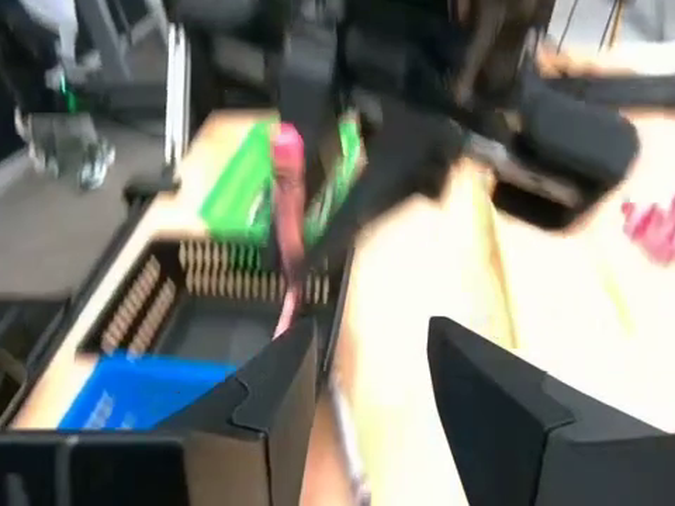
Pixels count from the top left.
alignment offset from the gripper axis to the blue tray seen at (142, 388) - 12.2 cm to the left / 11.0 cm down.
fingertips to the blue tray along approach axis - 12.4 cm.
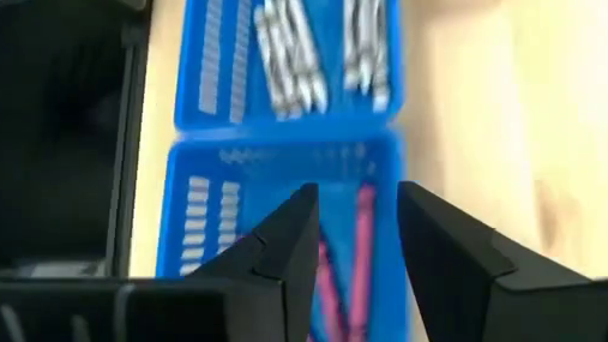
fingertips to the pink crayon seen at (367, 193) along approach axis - 8.2 cm.
